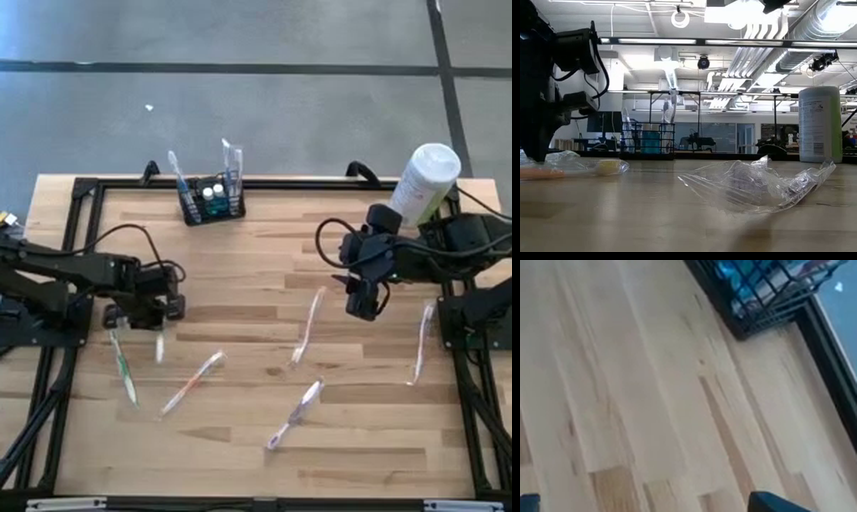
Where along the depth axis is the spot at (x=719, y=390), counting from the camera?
0.487 m
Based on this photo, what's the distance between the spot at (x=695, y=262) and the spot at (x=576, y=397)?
0.210 m
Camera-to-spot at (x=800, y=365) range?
0.539 m
